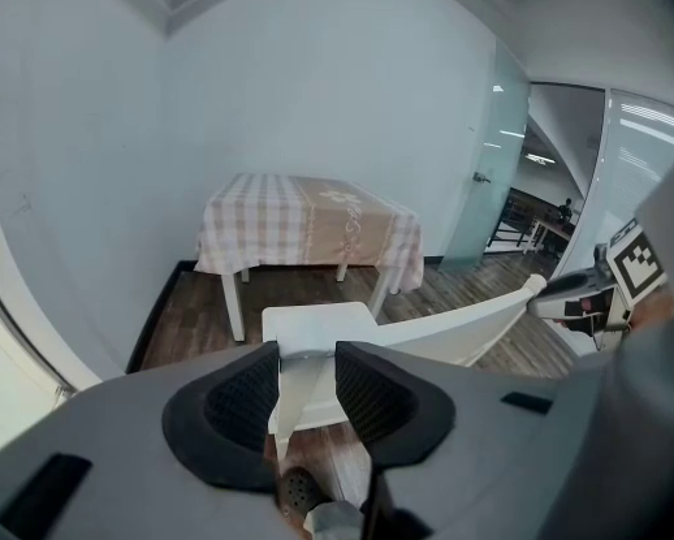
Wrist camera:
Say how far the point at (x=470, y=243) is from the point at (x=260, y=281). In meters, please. 2.16 m
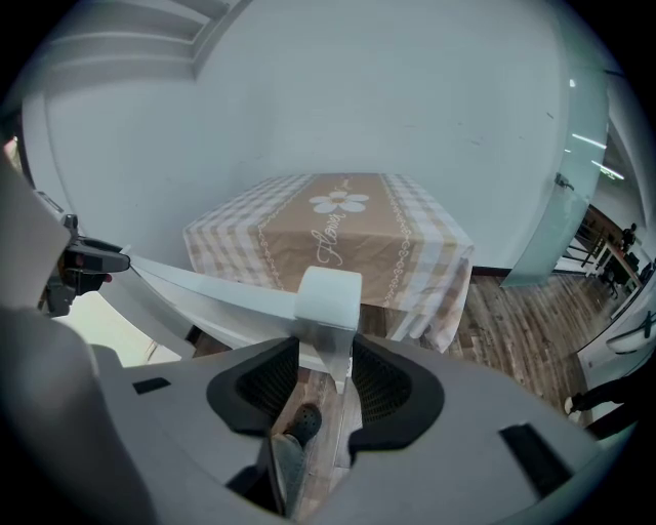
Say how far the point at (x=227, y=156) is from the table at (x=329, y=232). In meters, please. 1.08 m
